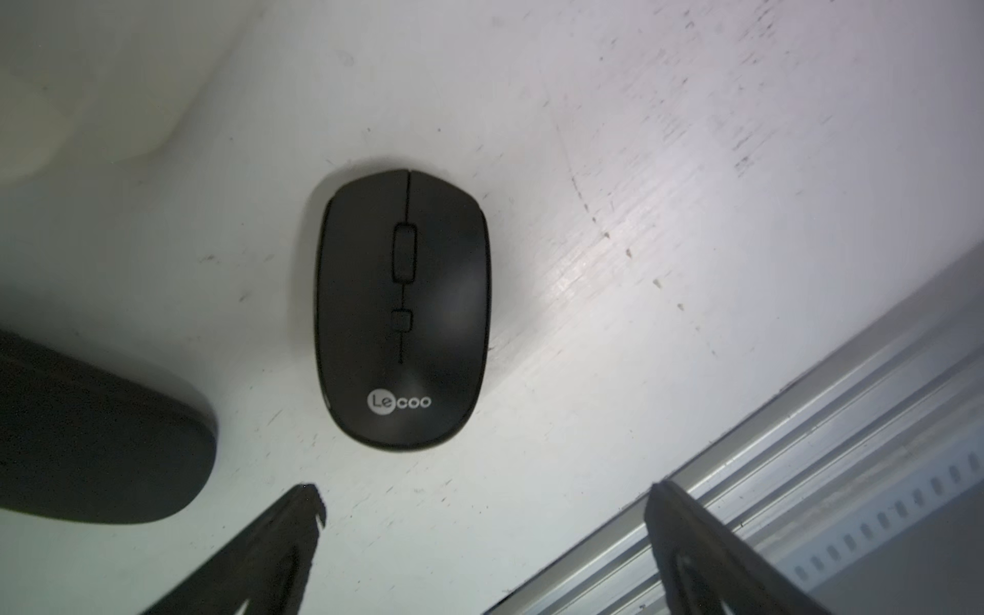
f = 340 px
Prompt: How should I move — left/right, up/down — so the gripper aims at the black mouse seen at (405, 265)? Use a full sentence.
Response: The sideways and vertical offset from the gripper's axis to the black mouse seen at (405, 265) is 2.5 cm left and 5.0 cm up.

Prompt: distance from camera to the black mouse seen at (405, 265)? Use a full sentence.
Response: In camera coordinates, the black mouse seen at (405, 265) has a depth of 10.6 cm.

